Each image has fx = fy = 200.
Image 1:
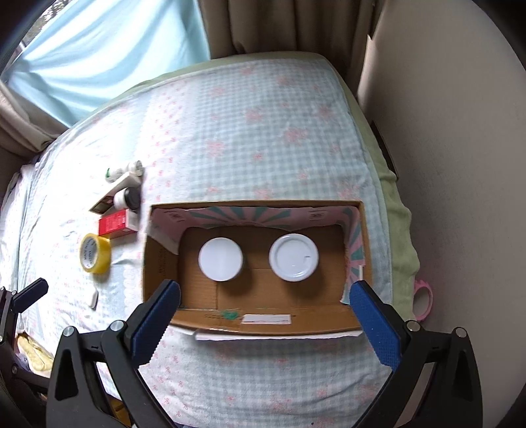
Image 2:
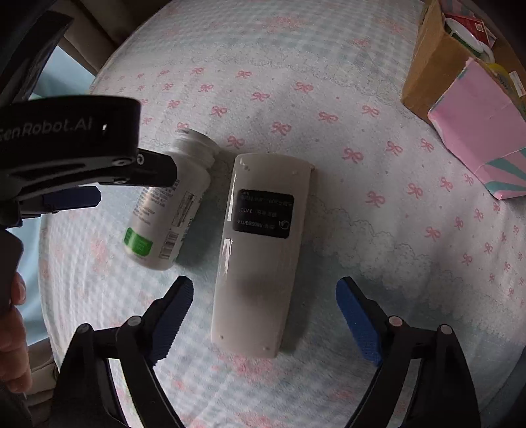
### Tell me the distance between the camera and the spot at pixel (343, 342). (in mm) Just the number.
134

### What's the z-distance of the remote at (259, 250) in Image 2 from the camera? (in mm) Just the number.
133

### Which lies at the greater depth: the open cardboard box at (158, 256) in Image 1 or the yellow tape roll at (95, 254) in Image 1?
yellow tape roll

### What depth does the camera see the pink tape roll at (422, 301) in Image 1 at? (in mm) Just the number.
371

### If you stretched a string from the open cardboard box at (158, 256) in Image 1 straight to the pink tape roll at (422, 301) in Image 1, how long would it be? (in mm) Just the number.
602

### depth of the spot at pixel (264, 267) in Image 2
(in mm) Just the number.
132

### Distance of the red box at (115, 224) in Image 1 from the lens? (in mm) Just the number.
350

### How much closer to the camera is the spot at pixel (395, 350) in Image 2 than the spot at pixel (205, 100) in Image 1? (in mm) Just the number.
395

